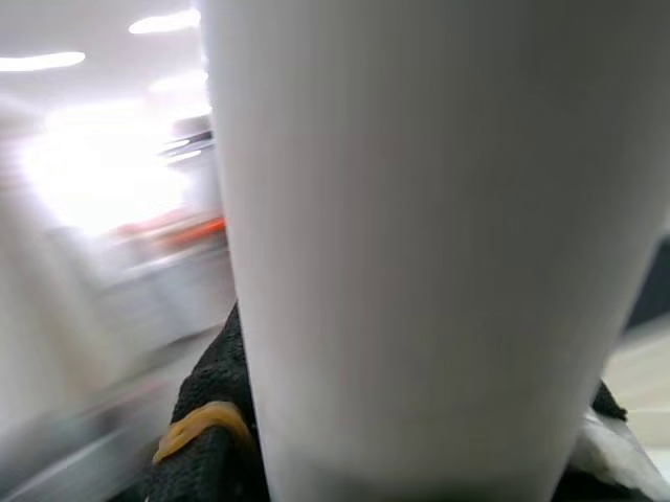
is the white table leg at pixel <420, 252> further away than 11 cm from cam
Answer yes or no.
No.
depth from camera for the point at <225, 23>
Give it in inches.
1.8 in.
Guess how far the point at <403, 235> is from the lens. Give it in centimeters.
4.4 cm.
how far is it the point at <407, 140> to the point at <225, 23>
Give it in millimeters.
24 mm.
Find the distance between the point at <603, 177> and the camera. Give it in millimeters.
43 mm.
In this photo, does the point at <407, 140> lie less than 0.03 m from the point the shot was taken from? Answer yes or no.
No.
